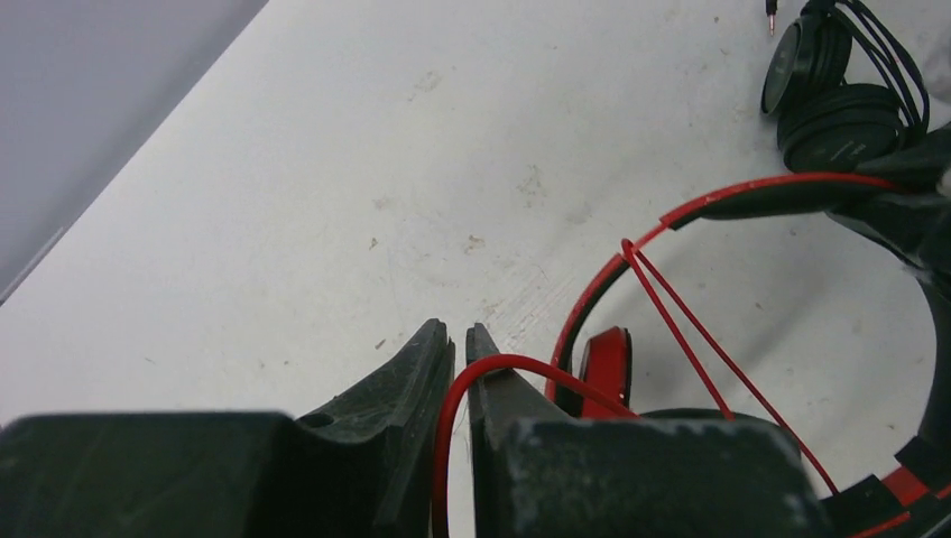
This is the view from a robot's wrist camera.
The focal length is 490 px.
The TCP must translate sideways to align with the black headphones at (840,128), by 9 inches right.
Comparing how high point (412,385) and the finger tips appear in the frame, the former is lower.
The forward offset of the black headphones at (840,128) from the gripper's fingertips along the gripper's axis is 8 inches.
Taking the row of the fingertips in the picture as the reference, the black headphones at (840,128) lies above it.
